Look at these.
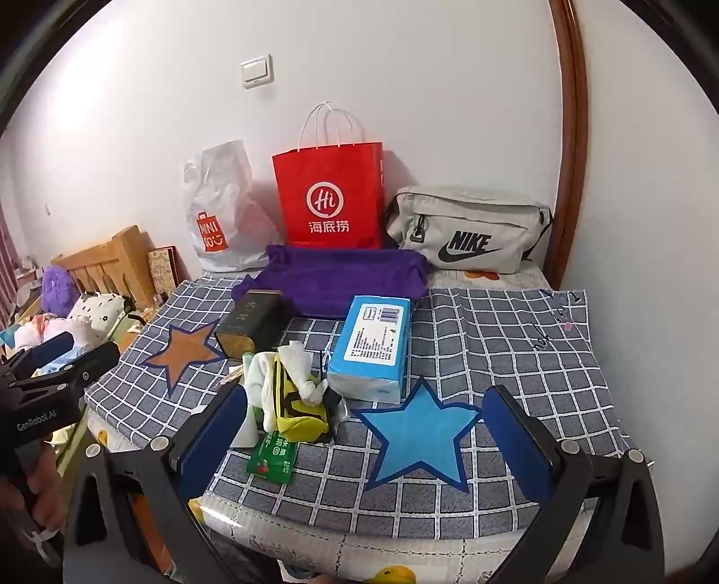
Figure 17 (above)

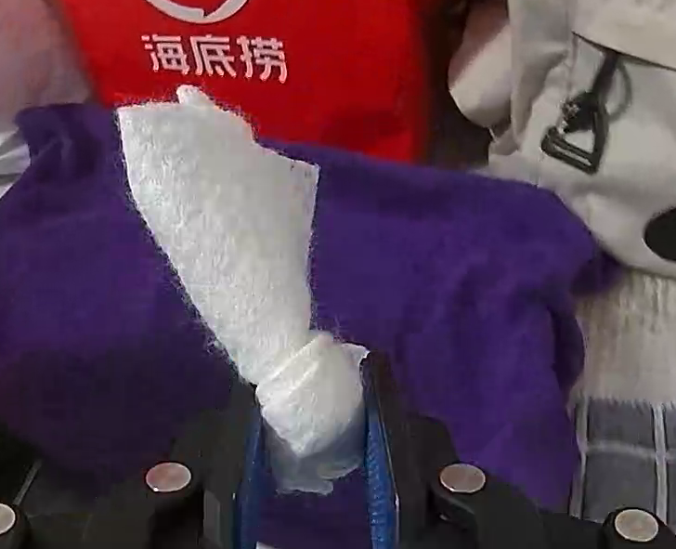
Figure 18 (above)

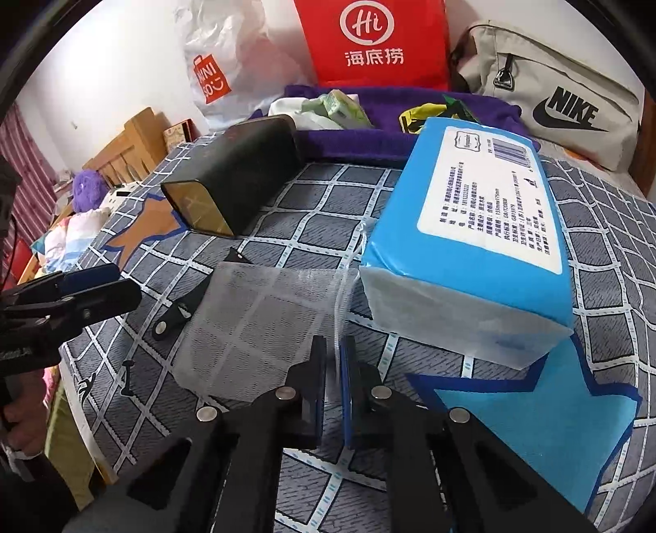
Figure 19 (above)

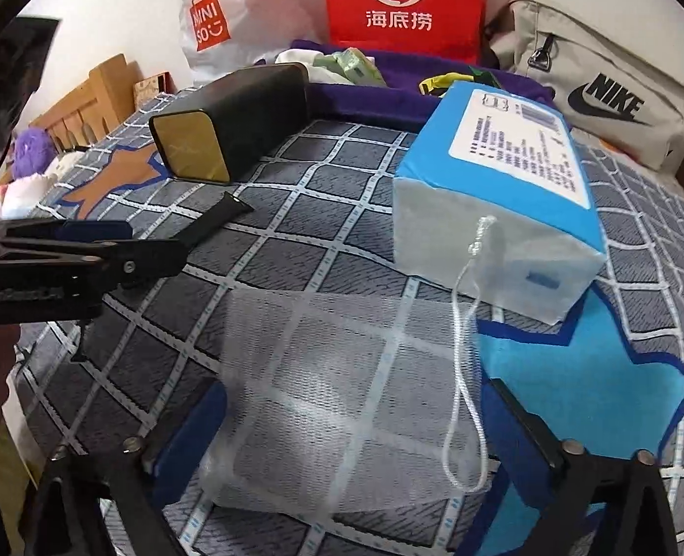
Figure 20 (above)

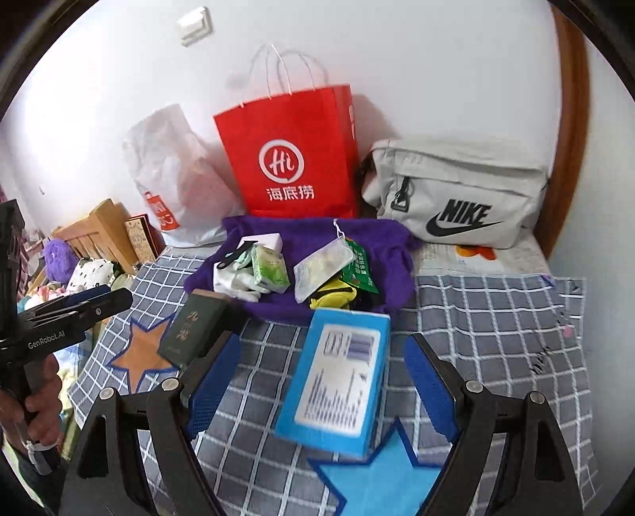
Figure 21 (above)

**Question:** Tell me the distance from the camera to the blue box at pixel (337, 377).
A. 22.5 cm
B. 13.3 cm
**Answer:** A

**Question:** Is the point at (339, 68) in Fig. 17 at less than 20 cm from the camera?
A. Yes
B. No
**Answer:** B

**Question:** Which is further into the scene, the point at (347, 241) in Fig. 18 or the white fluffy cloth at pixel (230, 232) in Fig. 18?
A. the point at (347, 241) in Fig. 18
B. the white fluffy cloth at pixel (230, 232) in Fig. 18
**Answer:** A

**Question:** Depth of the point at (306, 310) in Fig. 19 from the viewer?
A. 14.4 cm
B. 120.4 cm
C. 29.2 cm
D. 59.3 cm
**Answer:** A

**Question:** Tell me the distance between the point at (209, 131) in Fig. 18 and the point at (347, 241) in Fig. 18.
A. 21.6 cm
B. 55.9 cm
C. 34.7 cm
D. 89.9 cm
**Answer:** A

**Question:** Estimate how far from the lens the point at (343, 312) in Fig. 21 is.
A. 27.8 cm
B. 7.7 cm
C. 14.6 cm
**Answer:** A

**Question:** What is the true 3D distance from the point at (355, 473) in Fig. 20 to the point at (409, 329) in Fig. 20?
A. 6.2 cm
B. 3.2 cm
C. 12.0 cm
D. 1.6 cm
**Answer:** A

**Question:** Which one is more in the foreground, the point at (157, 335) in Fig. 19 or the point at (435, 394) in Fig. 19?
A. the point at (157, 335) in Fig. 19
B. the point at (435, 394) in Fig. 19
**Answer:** B

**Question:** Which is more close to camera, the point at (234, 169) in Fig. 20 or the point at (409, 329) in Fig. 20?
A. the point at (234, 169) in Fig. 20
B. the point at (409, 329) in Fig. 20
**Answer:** B

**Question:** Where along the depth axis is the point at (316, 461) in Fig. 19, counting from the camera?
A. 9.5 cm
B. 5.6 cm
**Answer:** A

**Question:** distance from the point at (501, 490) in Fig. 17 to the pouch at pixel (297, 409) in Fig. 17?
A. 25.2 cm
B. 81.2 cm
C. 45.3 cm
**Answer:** A

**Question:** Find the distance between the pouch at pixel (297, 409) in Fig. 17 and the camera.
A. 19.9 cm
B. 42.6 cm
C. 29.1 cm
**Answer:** C

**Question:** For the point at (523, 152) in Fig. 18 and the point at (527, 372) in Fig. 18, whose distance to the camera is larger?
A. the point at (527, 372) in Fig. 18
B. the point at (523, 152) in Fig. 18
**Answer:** B

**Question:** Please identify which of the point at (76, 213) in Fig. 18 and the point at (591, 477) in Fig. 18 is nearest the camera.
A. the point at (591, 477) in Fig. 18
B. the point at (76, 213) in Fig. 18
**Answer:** A

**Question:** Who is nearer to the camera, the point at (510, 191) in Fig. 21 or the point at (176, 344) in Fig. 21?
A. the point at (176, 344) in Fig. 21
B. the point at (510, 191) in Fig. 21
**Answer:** A

